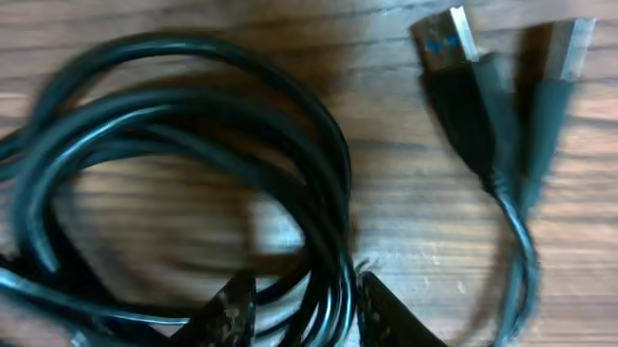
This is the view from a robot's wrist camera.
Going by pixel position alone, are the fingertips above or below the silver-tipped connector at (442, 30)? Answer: below
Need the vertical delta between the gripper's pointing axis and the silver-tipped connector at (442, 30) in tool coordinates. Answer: 70mm up
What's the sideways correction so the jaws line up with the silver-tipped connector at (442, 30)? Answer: 34mm right
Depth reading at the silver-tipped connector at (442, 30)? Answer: about 77mm
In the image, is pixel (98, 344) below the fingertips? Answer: yes
